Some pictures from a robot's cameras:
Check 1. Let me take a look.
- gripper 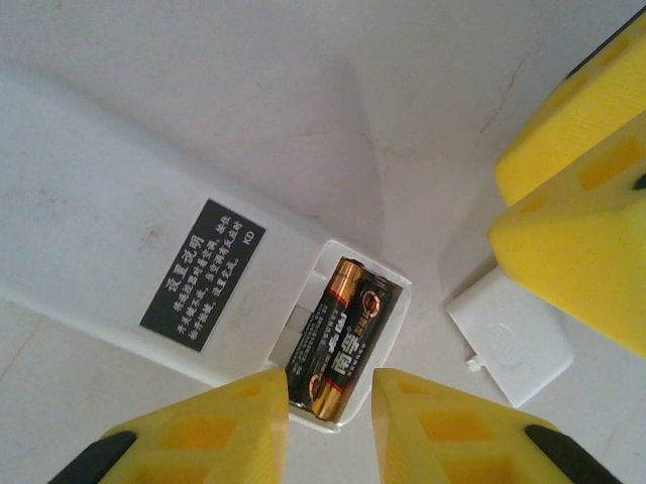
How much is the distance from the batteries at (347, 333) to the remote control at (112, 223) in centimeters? 7.0 centimetres
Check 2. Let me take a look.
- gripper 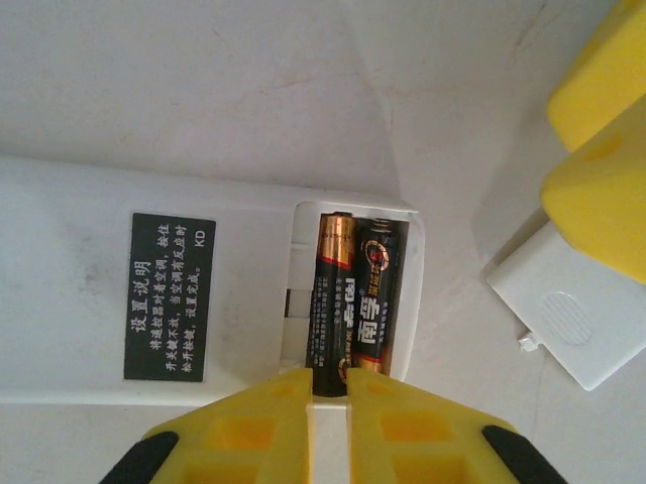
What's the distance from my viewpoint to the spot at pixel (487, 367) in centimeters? 11.7 centimetres
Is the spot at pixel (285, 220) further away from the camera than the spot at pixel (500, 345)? No
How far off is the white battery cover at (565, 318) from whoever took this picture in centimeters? 11.2 centimetres
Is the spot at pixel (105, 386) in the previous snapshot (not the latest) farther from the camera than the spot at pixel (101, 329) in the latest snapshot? Yes
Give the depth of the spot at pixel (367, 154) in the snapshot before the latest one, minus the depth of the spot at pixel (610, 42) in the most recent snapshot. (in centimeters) 5.5 centimetres
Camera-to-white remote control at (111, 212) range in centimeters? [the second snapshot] 8.4 centimetres
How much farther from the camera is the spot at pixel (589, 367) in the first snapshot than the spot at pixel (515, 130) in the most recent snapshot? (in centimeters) 4.7 centimetres
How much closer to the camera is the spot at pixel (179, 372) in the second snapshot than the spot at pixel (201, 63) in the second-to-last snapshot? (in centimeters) 3.1 centimetres
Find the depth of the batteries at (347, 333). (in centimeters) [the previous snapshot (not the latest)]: 11.7 centimetres
